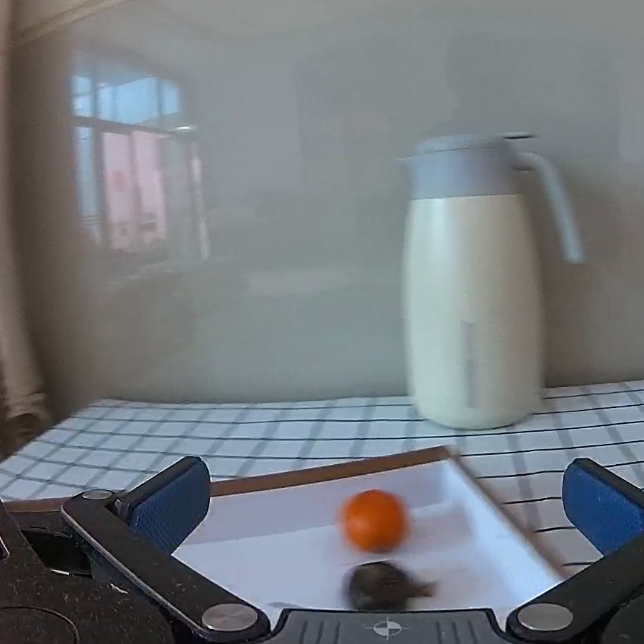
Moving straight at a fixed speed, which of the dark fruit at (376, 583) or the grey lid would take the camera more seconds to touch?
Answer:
the grey lid
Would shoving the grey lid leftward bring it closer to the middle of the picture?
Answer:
yes
